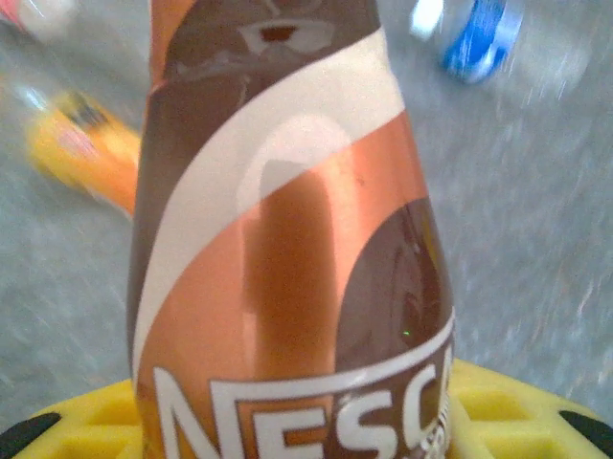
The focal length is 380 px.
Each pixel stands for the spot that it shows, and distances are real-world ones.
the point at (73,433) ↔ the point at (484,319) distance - 13.9 inches
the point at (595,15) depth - 17.0 inches
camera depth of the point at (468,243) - 13.9 inches
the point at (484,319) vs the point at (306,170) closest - The point at (306,170)
